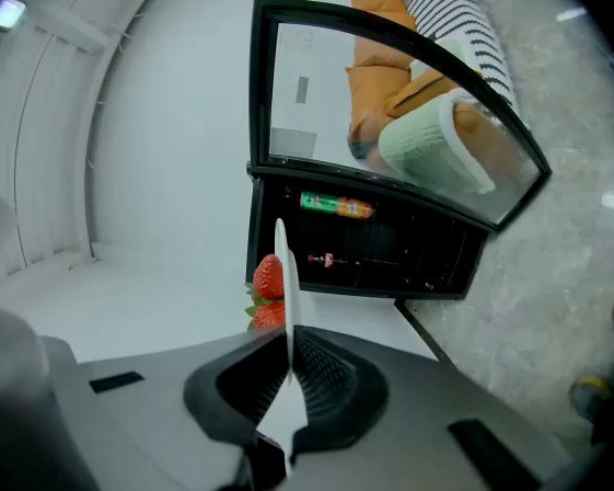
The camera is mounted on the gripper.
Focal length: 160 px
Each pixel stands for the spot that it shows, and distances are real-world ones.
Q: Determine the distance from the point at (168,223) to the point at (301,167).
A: 995 millimeters.
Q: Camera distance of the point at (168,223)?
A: 859 millimeters.
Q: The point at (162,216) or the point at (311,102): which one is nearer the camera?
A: The point at (311,102).
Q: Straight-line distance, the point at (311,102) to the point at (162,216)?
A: 1103 millimeters.
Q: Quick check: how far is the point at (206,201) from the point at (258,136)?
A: 704 millimeters.
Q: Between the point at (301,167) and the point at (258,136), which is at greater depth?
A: The point at (301,167).
